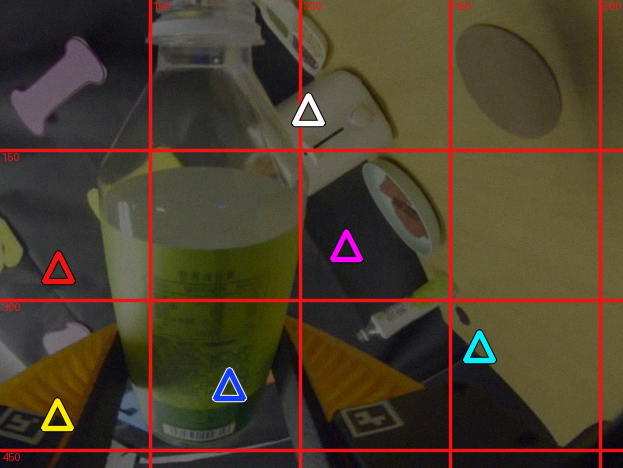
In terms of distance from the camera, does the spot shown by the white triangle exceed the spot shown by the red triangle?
nope

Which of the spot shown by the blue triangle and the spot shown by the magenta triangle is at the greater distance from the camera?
Probably the spot shown by the magenta triangle.

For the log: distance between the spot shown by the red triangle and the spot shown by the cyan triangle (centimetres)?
Roughly 113.6 centimetres.

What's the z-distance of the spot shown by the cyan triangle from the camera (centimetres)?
Roughly 83.5 centimetres.

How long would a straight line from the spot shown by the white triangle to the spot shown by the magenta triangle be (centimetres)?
I get 40.0 centimetres.

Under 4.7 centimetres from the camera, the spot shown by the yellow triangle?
nope

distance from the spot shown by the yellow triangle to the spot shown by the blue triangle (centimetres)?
That's roughly 5.7 centimetres.

